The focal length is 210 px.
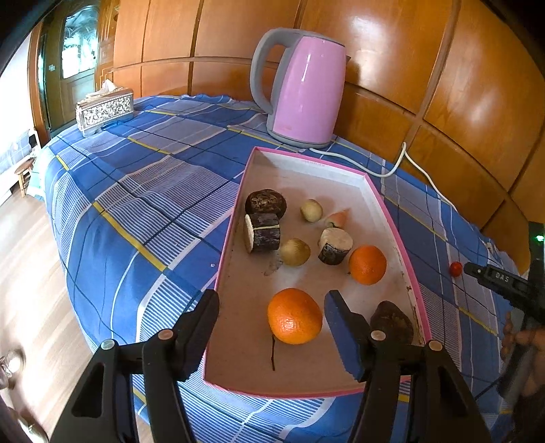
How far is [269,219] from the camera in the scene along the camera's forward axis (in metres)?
0.178

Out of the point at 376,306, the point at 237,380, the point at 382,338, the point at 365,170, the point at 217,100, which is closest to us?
the point at 382,338

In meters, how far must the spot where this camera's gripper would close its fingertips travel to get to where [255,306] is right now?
0.037

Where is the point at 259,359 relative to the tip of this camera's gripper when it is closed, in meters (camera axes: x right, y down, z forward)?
(-0.007, 0.052, 0.001)

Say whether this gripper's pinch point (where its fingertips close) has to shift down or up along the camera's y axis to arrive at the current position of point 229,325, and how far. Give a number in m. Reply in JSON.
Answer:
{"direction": "down", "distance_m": 0.031}

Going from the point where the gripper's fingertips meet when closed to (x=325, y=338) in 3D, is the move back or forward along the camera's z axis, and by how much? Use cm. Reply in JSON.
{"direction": "forward", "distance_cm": 1.9}

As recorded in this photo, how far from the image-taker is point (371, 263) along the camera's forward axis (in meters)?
0.171

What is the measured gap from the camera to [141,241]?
178 mm

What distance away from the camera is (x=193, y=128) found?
386mm

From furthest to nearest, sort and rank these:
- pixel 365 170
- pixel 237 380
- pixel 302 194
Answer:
pixel 365 170, pixel 302 194, pixel 237 380

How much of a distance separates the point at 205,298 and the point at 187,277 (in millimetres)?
75

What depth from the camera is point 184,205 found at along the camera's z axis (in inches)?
8.72

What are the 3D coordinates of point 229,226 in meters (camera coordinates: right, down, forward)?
(-0.034, -0.009, 0.172)

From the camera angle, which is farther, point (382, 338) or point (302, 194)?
point (302, 194)

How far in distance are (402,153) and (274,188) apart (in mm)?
297

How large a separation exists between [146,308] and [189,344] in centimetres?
11.0

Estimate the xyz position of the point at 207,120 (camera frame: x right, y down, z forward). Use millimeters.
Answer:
(-149, -277, 424)

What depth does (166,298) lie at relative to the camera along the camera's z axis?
0.152 m

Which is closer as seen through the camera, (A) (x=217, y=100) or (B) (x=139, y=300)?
(B) (x=139, y=300)

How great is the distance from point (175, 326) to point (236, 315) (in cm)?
8.0

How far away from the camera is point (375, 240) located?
0.781 ft

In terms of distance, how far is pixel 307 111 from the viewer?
1.094 feet

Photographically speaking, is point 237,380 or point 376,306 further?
point 376,306

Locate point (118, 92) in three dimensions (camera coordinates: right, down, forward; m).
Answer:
(-0.401, -0.382, 0.339)

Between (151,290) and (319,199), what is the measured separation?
22.5cm

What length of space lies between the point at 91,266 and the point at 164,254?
0.343 ft

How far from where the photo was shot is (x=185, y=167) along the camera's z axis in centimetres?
27.8
